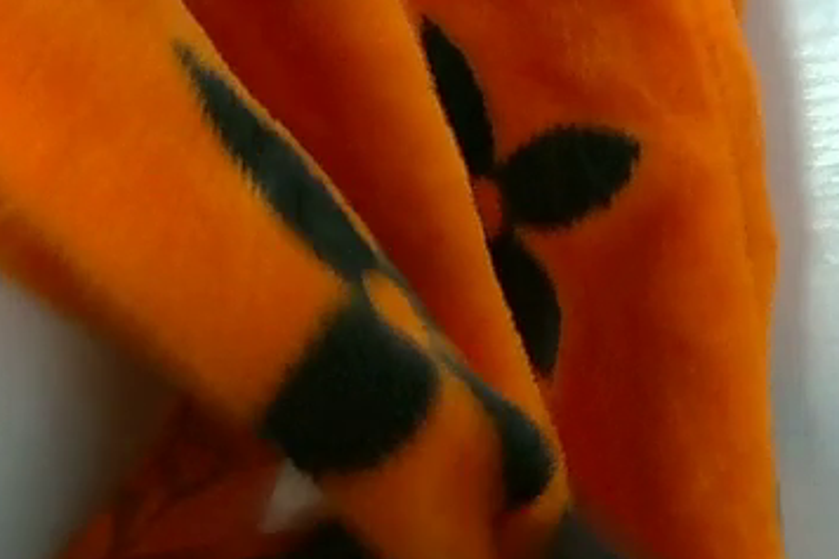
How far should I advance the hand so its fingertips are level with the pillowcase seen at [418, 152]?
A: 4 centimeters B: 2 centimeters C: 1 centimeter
B: 2 centimeters
